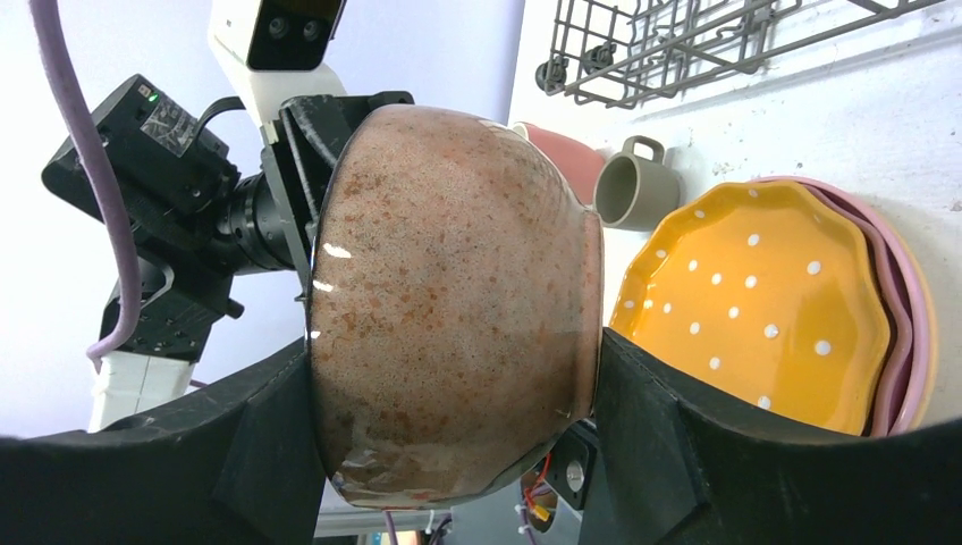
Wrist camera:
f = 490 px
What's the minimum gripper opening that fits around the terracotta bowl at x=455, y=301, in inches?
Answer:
About 2.8 in, judging by the image.
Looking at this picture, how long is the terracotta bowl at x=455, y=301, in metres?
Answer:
It's 0.103 m long.
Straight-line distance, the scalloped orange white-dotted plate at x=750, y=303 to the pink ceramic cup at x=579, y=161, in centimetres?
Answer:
It comes to 27.3 cm.
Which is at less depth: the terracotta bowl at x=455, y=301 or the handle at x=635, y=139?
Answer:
The terracotta bowl is closer.
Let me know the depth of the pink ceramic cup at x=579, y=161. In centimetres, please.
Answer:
Approximately 52.4 cm.
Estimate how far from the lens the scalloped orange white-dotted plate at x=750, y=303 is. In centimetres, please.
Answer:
29.4 cm or so.
